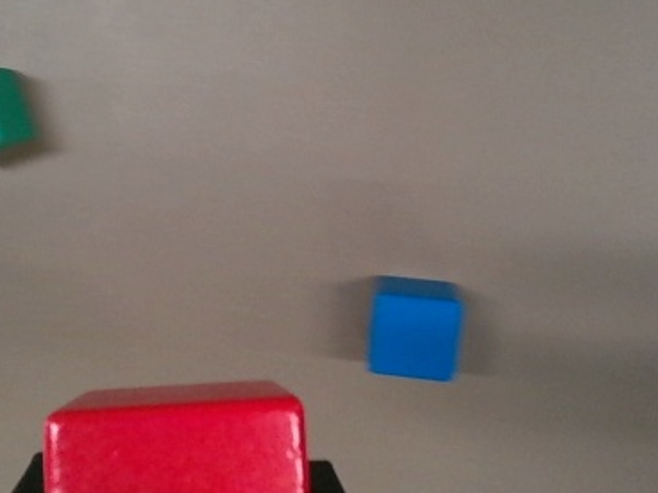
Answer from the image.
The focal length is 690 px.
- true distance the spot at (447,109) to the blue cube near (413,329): 5.3 inches
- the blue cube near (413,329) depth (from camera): 16.1 inches
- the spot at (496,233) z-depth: 17.4 inches
